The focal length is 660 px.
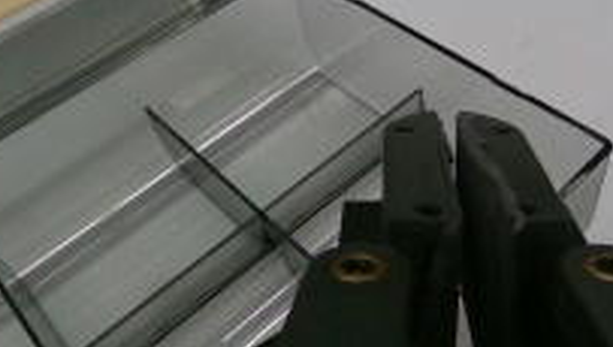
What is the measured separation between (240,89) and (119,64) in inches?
1.66

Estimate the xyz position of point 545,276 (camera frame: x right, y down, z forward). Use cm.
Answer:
(3.0, 1.3, 7.8)

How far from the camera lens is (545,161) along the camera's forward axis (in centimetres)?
15.8

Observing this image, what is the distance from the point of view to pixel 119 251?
0.667 ft

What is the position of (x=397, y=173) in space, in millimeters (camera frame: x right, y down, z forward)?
(13, 0, 93)

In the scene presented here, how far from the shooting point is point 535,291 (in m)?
0.079

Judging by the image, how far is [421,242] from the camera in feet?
0.266

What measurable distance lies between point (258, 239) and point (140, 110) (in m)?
0.063

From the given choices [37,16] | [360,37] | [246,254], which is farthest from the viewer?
[37,16]

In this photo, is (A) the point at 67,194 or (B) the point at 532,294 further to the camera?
(A) the point at 67,194

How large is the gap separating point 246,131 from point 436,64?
73mm

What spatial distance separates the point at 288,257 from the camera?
177mm

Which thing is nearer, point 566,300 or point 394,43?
point 566,300

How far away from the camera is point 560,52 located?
0.222 m

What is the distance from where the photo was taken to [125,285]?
19.5cm

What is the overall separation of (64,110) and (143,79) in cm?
2.4

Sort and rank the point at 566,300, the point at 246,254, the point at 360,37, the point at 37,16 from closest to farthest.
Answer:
the point at 566,300 → the point at 246,254 → the point at 360,37 → the point at 37,16

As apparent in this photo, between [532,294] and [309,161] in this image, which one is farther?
[309,161]

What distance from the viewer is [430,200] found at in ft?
0.280

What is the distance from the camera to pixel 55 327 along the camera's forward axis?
7.52 inches

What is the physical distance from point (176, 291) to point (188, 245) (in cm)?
3.4

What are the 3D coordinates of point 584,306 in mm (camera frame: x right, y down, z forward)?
(29, 14, 65)

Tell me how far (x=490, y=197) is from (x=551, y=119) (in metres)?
0.074
